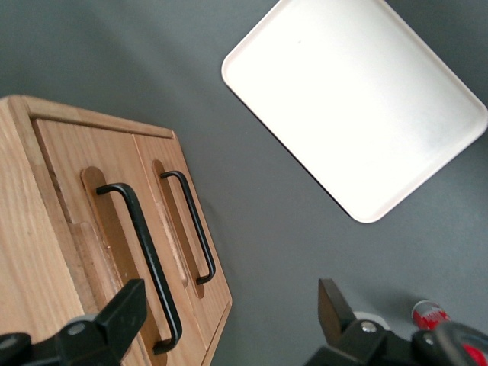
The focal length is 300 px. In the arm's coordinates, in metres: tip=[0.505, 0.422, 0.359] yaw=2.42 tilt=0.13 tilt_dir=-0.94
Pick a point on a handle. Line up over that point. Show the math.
Handle: at (202, 280)
Spot straight below the gripper: (270, 191)
Gap right in the image ≈ -0.091 m
Gap up in the image ≈ -0.111 m
Image right, in the arm's axes = (cos(yaw), sin(yaw)) = (cos(2.42), sin(2.42)) = (-0.751, 0.661)
Image up, in the arm's axes = (-sin(yaw), cos(yaw)) = (-0.661, -0.751)
Move = gap right · image right + gap up · image up = -0.091 · (-0.751, 0.661) + (-0.111) · (-0.661, -0.751) = (0.142, 0.023) m
Target = tip + move = (0.505, 0.422) + (0.142, 0.023) = (0.647, 0.445) m
Distance to move = √(0.142² + 0.023²) = 0.144 m
Lined up before moving (within 0.02 m)? 0.144 ≥ 0.02, so no
